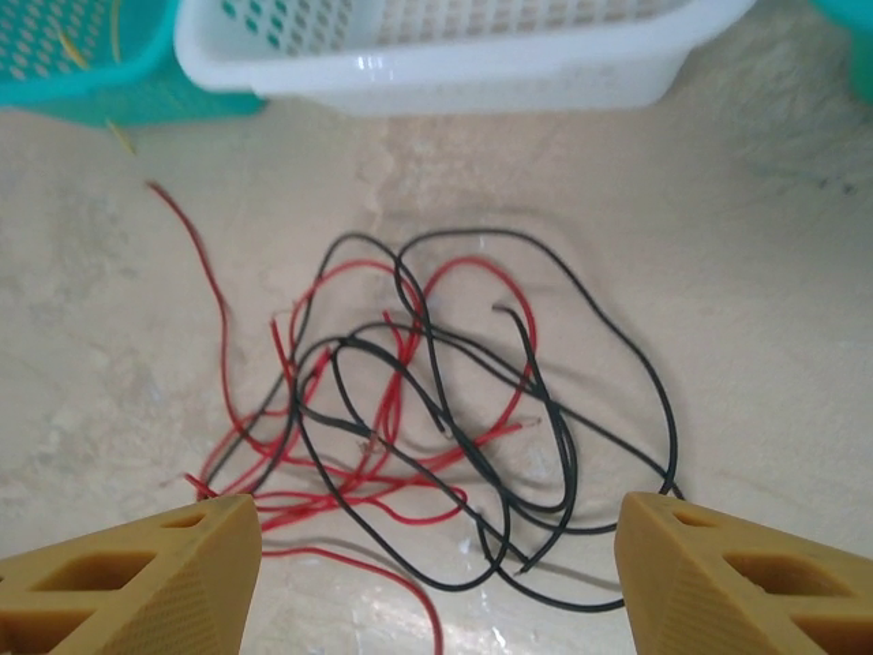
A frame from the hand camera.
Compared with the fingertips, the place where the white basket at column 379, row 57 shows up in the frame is higher.
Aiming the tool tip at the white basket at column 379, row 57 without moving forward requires 0.9 inches to the left and 2.8 inches up.
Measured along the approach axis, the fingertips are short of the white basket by 6.7 inches.
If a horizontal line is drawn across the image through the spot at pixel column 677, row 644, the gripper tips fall above it.
